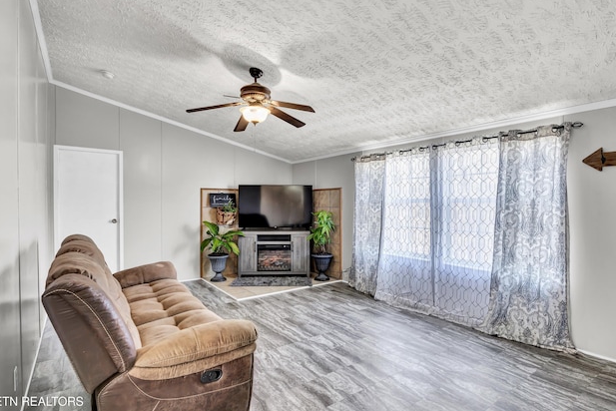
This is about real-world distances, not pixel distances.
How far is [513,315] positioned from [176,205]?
16.3 ft

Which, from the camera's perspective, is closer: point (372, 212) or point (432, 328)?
point (432, 328)

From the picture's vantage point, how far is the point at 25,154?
84.3 inches

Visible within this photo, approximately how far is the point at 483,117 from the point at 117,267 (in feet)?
17.5

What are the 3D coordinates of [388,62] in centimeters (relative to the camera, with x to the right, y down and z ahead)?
(68, -119, 256)

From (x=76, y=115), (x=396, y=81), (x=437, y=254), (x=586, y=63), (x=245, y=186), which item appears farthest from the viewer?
(x=245, y=186)

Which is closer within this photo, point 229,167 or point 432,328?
point 432,328

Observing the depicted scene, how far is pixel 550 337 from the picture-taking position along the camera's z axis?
2.82 metres

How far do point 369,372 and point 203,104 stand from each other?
3744 millimetres

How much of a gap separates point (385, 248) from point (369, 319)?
3.90 feet

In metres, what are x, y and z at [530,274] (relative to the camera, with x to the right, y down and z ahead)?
(2.16, 0.67, 2.94)

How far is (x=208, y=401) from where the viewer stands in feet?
5.60

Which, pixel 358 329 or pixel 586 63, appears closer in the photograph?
pixel 586 63

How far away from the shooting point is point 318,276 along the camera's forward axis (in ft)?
17.8

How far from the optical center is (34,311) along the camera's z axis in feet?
8.51

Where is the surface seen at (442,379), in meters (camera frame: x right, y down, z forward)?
(1.04, 1.34, 2.34)

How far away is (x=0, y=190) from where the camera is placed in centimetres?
149

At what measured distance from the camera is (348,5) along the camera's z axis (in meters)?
1.98

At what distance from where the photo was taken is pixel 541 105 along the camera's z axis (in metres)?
2.82

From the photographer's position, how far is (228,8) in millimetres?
2191

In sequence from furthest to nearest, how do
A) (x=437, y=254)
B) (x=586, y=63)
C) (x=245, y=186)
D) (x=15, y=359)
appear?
(x=245, y=186)
(x=437, y=254)
(x=586, y=63)
(x=15, y=359)

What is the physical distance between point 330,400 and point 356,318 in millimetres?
1568

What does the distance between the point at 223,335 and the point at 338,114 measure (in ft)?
9.60
